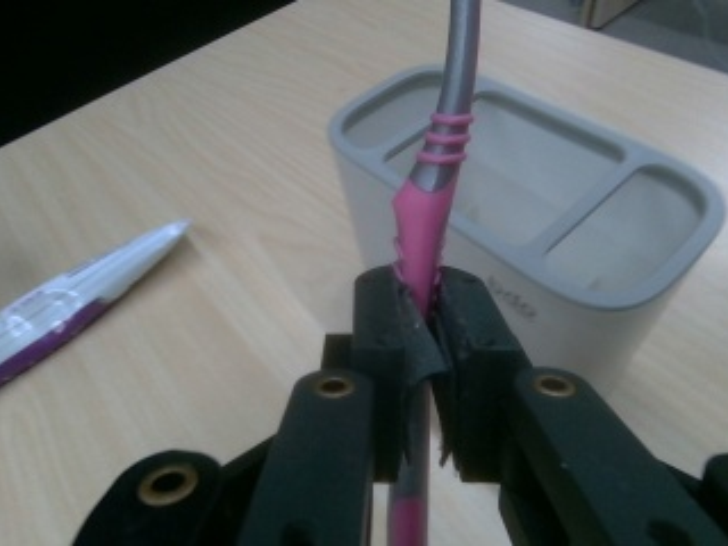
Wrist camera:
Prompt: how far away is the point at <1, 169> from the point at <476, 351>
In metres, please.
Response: The segment joining the point at <476, 351> and the point at <1, 169> has a length of 0.502 m.

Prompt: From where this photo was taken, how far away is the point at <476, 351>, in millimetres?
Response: The point at <476, 351> is at a depth of 73 mm.

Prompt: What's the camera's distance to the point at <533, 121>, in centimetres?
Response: The distance between the lens and the point at <533, 121> is 21.0 cm.

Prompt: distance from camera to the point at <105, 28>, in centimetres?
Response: Relative to the camera, the point at <105, 28> sits at a depth of 64.6 cm.

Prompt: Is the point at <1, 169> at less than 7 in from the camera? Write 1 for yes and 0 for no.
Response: 0

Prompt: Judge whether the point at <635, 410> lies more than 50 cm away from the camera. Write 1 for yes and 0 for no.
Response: 0

